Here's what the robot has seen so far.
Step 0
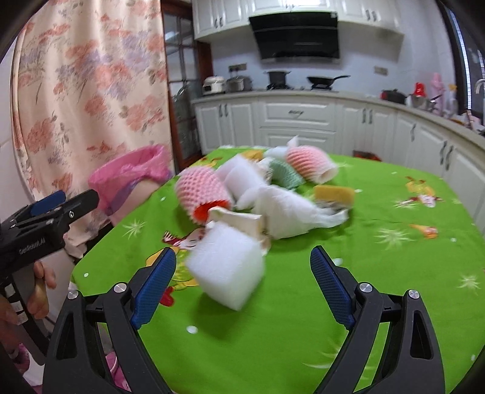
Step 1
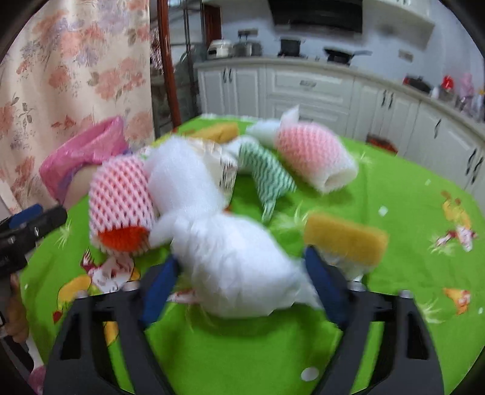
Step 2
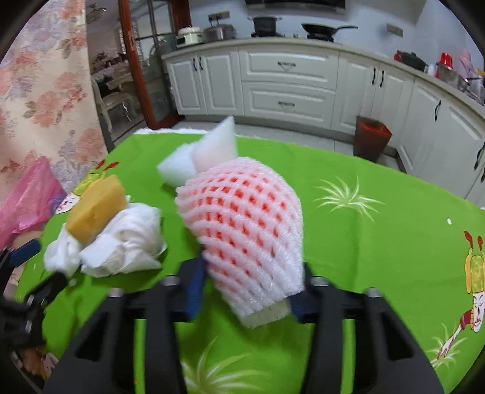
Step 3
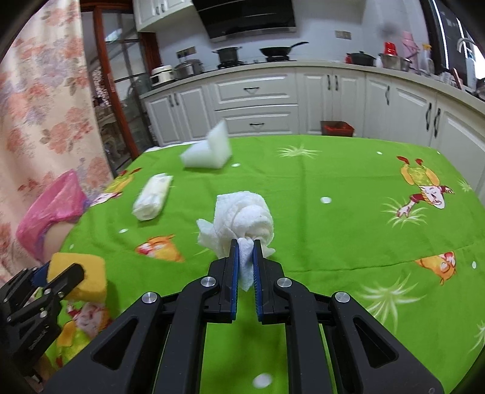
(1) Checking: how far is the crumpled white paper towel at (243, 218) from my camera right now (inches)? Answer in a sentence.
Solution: Seen from the camera, the crumpled white paper towel at (243, 218) lies at a depth of 4.6 in.
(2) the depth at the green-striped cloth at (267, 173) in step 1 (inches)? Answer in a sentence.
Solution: The range from the camera to the green-striped cloth at (267, 173) in step 1 is 7.4 in.
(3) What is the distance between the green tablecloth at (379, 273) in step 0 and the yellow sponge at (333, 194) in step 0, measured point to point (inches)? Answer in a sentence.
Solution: A straight line from the green tablecloth at (379, 273) in step 0 to the yellow sponge at (333, 194) in step 0 would be 5.2 in long.
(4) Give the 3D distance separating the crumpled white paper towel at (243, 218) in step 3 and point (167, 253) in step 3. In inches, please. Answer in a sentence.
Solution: The estimated distance from point (167, 253) in step 3 to the crumpled white paper towel at (243, 218) in step 3 is 4.7 in.
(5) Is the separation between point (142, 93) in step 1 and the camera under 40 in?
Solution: Yes.
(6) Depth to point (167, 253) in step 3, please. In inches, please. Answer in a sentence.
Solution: The distance from the camera to point (167, 253) in step 3 is 7.4 in.
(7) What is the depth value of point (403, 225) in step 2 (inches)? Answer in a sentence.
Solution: From where the picture was taken, point (403, 225) in step 2 is about 5.4 in away.
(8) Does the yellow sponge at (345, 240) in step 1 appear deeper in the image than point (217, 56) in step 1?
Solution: No.
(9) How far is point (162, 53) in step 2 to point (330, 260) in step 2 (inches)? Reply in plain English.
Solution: Straight-line distance, point (162, 53) in step 2 to point (330, 260) in step 2: 89.9 in.
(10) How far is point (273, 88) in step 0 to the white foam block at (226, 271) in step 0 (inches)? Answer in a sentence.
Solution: Point (273, 88) in step 0 and the white foam block at (226, 271) in step 0 sit about 77.9 in from each other.
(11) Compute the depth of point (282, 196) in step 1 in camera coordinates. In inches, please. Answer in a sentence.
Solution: The estimated depth of point (282, 196) in step 1 from the camera is 8.4 in.
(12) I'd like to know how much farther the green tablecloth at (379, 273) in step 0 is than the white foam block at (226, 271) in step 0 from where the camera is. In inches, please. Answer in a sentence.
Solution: From the camera, the green tablecloth at (379, 273) in step 0 is more distant than the white foam block at (226, 271) in step 0 by 1.0 in.
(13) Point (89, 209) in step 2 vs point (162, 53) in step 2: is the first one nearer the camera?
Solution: Yes.
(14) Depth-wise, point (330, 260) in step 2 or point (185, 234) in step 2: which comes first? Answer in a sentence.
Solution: Of point (330, 260) in step 2 and point (185, 234) in step 2, the lower depth value goes to point (330, 260) in step 2.
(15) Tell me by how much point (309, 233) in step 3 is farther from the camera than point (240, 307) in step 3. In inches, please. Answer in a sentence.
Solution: The range offset of point (309, 233) in step 3 beyond point (240, 307) in step 3 is 1.8 in.
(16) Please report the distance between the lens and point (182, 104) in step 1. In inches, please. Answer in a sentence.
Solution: The photo places point (182, 104) in step 1 at a depth of 73.9 in.
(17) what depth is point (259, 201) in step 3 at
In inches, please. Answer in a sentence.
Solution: As far as I can tell, point (259, 201) in step 3 is 5.3 in from the camera.
